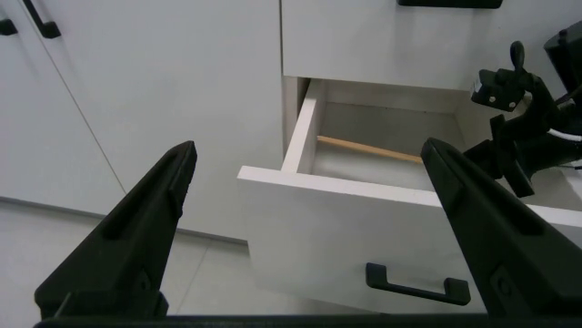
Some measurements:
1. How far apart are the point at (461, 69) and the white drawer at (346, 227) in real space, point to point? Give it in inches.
That's roughly 10.0 in.
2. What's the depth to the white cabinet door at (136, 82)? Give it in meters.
About 0.475 m.
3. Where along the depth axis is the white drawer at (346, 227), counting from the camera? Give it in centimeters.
It's about 29.3 cm away.
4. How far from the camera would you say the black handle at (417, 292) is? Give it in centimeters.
Close to 31.1 cm.
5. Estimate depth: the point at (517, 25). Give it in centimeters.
That's 32.9 cm.
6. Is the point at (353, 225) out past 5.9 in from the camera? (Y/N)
Y
